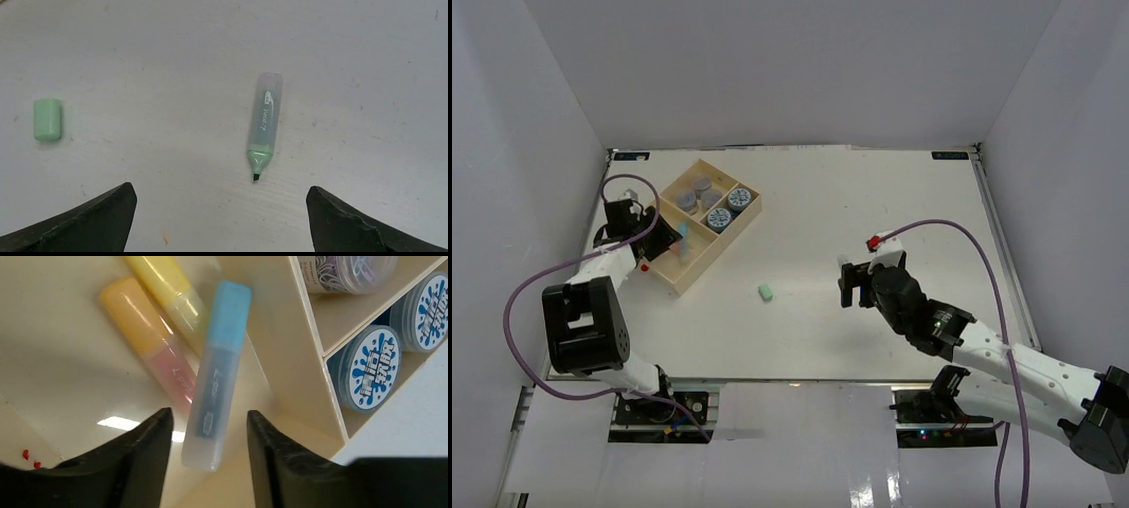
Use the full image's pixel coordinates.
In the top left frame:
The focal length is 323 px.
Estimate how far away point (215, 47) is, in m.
0.329
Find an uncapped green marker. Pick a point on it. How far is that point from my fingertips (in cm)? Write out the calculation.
Where the fingertips would meet: at (219, 194), depth ≈ 14.9 cm
Uncapped green marker: at (264, 121), depth ≈ 29.1 cm
Forward = object depth − fingertip depth = 29.1 − 14.9 = 14.2 cm
Right of the fingertips ≈ 3.4 cm
Down from the fingertips ≈ -5.0 cm
Straight-line distance = √(forward² + right² + down²) = √(14.2² + 3.4² + (-5.0)²) = 15.4 cm
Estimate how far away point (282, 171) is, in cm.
29.3
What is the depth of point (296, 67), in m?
0.317
